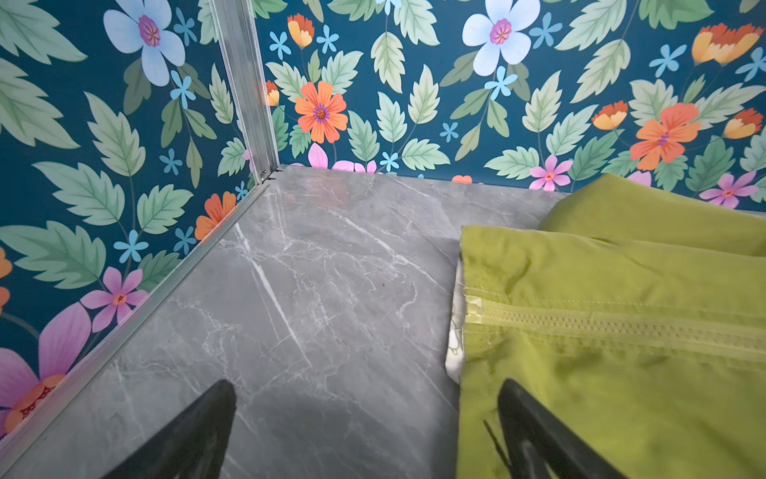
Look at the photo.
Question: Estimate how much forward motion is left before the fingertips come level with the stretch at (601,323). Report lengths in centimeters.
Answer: 7.2 cm

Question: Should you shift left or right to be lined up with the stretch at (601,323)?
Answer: right

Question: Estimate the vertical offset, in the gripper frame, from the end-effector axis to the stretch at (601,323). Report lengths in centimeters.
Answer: down 3.7 cm

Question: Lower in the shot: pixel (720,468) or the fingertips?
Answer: pixel (720,468)

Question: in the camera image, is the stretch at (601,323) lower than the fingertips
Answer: no

